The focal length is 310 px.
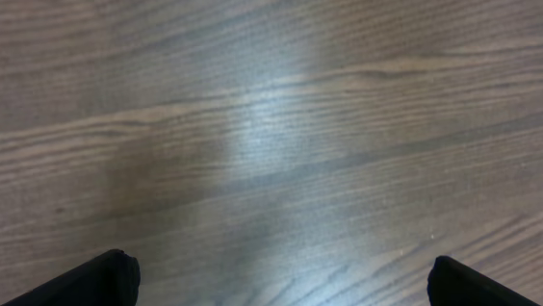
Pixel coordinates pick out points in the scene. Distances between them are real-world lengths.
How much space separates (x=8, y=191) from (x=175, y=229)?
0.394 feet

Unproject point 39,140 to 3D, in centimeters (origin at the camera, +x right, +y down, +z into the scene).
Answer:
(-16.7, -0.9, 22.9)

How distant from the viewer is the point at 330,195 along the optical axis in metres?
0.259

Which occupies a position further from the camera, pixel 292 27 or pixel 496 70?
pixel 496 70

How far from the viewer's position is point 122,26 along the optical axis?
233 millimetres

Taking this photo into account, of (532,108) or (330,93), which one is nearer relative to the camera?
(330,93)

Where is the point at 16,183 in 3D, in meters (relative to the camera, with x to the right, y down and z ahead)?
(-0.184, 0.022, 0.228)

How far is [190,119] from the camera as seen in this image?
0.242 meters

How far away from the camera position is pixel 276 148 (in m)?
0.252

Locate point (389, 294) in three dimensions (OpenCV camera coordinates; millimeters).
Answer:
(105, 127, 272)

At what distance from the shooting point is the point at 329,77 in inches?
10.03

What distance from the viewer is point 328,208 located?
260mm

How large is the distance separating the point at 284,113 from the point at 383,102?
8.6 cm

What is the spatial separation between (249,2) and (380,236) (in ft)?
0.725

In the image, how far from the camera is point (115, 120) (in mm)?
235

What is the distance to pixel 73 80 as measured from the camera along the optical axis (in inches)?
9.06

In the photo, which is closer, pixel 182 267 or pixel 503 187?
pixel 182 267

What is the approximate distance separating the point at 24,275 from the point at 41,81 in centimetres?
14.3

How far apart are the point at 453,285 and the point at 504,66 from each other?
278 millimetres

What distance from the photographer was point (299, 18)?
250mm

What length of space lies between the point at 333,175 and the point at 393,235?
7.7 centimetres
